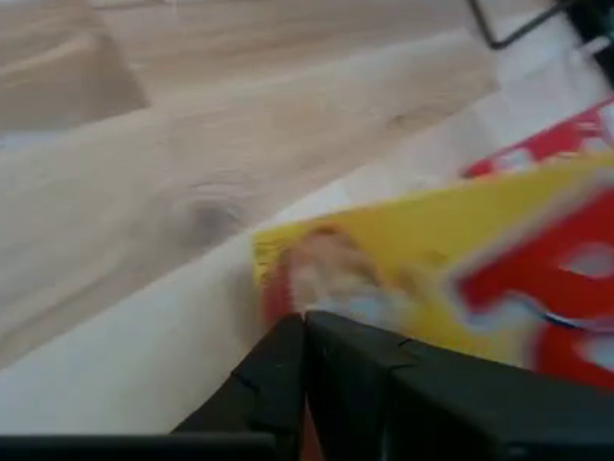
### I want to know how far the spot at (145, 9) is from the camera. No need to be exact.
Roughly 15 centimeters.

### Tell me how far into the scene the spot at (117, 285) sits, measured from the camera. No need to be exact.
Roughly 11 centimeters.

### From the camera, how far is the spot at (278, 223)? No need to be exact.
Roughly 15 centimeters.

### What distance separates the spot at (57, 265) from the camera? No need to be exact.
Roughly 10 centimeters.

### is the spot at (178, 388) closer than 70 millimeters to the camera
No.

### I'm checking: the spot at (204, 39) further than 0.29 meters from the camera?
No.

